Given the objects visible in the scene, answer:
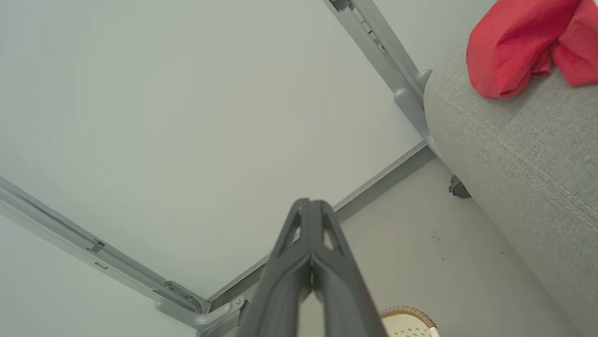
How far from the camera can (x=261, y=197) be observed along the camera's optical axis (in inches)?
36.28

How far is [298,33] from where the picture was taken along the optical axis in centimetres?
71.9

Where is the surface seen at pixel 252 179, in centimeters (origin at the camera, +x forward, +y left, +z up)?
(89.1, 13.3, -3.2)

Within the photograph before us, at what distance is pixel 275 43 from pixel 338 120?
24.1 cm

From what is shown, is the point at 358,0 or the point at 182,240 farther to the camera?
the point at 182,240

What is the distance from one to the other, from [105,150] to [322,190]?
602mm

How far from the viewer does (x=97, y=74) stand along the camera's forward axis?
2.445 feet

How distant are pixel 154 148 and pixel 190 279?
49.7cm

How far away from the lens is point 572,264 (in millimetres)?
230

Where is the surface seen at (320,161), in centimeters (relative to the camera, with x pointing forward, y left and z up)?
(86.9, -5.8, 1.8)

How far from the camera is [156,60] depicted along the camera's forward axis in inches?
28.94

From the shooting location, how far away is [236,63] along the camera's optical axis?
0.745 m

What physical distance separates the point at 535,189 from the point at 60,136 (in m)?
0.997

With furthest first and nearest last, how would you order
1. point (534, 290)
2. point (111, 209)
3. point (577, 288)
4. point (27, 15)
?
point (111, 209)
point (27, 15)
point (534, 290)
point (577, 288)

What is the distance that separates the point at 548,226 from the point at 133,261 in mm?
1109

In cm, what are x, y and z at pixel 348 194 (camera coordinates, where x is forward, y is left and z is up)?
(92.0, -14.7, -7.8)

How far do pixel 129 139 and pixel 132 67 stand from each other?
19.1cm

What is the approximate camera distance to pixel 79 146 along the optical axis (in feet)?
2.723

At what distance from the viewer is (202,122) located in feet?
2.659

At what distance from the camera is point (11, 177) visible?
86.8 cm

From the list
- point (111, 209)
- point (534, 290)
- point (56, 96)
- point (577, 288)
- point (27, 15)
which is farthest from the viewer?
point (111, 209)

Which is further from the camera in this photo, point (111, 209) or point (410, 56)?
point (111, 209)

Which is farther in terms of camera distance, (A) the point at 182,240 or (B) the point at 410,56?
(A) the point at 182,240
